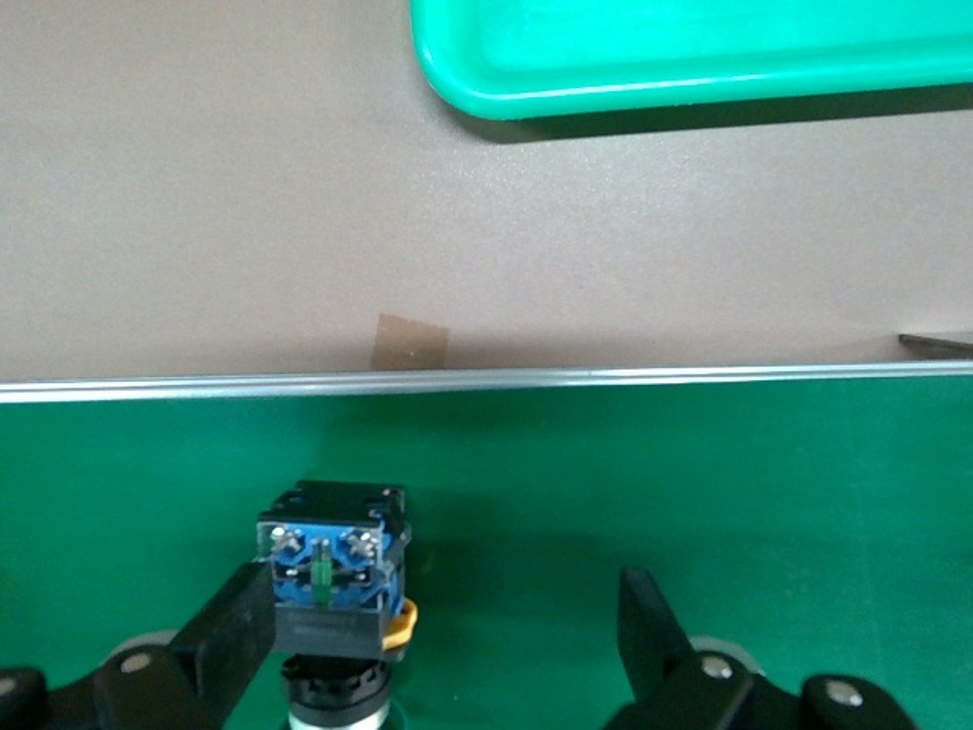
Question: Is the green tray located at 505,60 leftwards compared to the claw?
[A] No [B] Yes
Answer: A

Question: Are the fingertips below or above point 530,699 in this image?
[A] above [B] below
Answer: A

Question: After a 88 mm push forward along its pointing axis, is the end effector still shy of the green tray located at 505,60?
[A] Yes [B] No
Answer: B

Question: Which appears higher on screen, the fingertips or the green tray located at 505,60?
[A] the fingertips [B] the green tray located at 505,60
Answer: B

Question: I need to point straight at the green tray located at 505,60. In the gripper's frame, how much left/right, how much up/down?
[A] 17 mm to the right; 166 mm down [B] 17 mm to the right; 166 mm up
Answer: B

